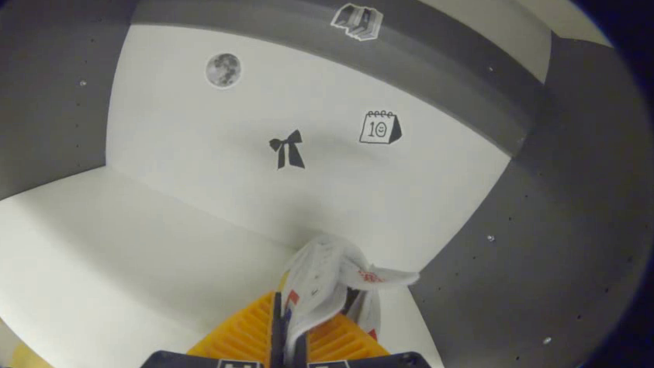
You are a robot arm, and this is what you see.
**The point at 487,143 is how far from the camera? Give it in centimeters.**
23.1 cm

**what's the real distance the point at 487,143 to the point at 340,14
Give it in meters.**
0.210 m

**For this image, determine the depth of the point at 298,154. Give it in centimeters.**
25.6 cm

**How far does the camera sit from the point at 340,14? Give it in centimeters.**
18.4 cm

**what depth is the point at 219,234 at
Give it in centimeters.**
26.6 cm

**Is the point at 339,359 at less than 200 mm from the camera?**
Yes

